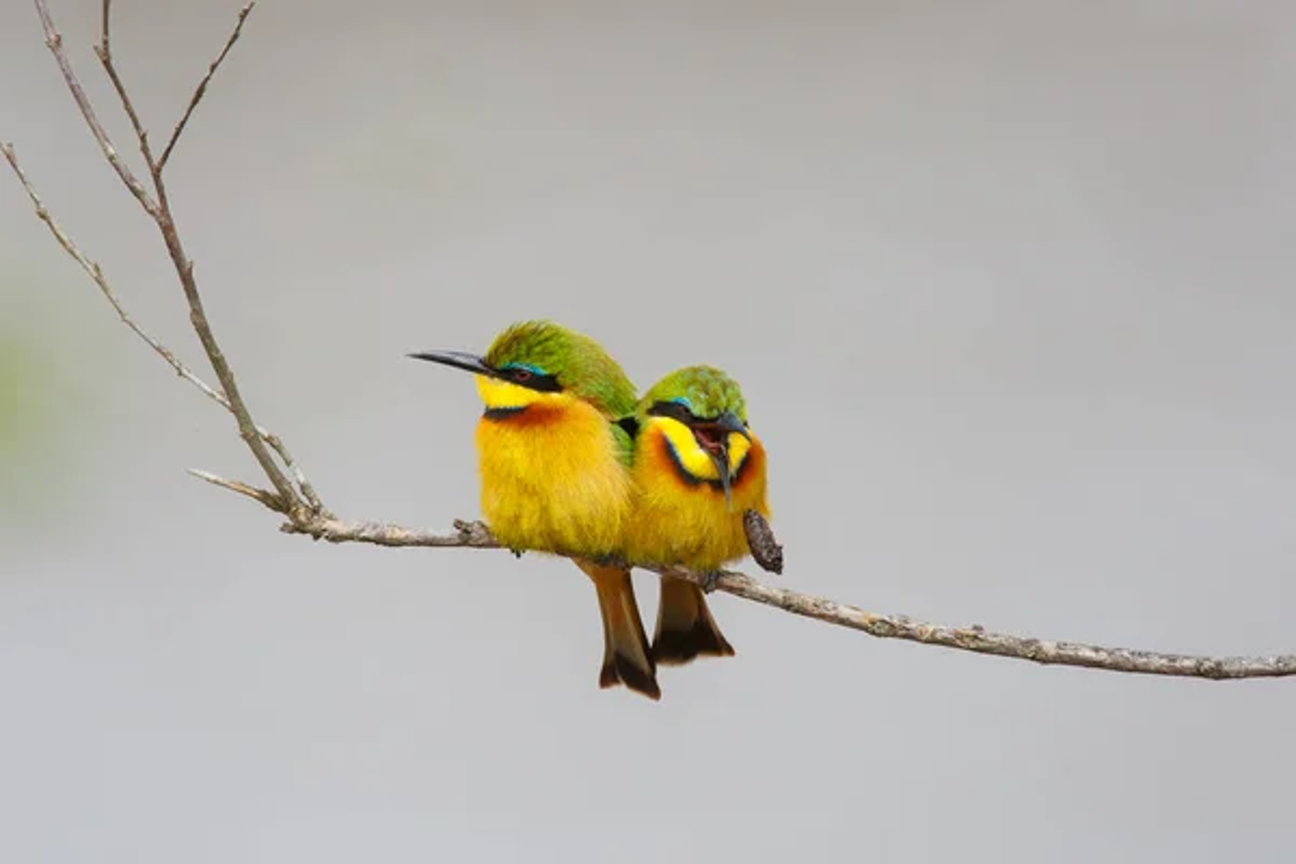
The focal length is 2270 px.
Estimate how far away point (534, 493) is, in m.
0.695
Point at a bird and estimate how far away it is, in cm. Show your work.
Position in the image: (562, 467)
Opposite edges: (515, 325), (636, 692)
Size in the image = sqrt((636 - 515)^2 + (692 - 325)^2) = 386 px
True size ≈ 11.8 cm
Distance from the camera = focal length * true size / size in the image = 2270 * 11.8 / 386 = 69.4 cm
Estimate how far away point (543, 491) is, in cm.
69.0
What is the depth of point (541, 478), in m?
0.688
